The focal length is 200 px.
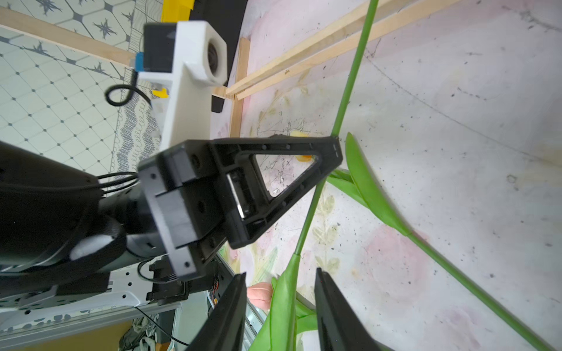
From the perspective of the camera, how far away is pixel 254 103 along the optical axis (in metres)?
0.44

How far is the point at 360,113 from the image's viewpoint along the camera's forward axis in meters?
0.23

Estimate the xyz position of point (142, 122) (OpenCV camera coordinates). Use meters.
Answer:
(-0.434, -0.146, 0.626)

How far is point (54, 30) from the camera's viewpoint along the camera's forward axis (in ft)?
0.96

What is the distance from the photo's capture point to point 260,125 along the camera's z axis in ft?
1.32

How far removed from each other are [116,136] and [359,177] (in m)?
0.70

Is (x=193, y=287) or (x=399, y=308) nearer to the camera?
(x=399, y=308)

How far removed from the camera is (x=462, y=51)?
0.515 ft

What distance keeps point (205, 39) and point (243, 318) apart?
14.6cm

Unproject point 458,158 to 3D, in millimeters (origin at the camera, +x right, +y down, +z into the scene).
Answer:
(140, -10, 153)

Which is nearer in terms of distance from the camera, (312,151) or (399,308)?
(312,151)

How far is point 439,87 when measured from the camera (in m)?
0.17

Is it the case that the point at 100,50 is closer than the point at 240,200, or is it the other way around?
the point at 240,200

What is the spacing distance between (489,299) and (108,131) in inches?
31.75

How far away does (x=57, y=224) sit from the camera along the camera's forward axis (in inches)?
4.27

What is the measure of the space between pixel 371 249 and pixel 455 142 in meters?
0.11

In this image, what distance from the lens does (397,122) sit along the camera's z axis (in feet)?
0.63

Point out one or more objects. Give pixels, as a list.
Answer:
- green leaf (284, 300)
